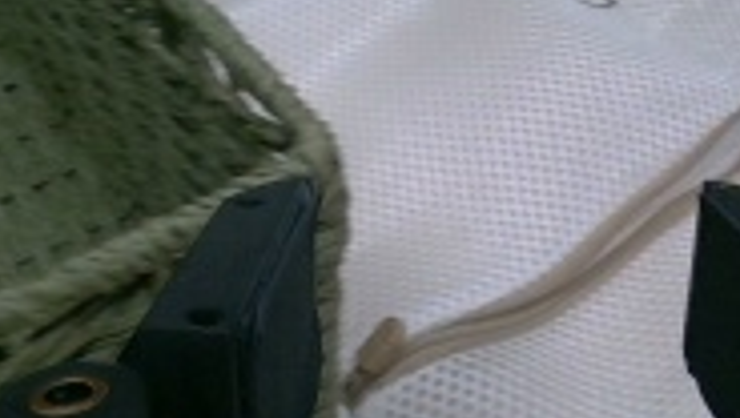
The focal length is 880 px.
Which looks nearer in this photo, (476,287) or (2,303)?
(2,303)

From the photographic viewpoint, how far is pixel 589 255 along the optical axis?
0.27 m

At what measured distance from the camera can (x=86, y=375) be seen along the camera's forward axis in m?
0.08

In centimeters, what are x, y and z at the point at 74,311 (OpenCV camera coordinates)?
(-3.8, 1.3, 11.5)

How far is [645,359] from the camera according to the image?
0.24 m

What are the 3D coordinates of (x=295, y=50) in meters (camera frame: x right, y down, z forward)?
(-0.025, -0.056, 0.317)

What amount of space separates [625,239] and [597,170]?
0.02m

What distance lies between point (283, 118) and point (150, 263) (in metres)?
0.04

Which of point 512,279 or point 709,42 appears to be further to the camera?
point 709,42

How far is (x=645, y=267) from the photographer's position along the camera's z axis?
266mm

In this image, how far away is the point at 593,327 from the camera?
25.2 centimetres

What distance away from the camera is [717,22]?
32.1 cm

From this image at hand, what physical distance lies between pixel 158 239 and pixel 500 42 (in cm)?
21.6

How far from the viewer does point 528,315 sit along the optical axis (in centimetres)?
25.3

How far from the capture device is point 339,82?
0.31 m

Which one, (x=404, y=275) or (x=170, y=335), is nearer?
(x=170, y=335)

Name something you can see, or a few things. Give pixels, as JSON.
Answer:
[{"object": "beige zipper", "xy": [721, 162]}]

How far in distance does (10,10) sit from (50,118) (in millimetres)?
37
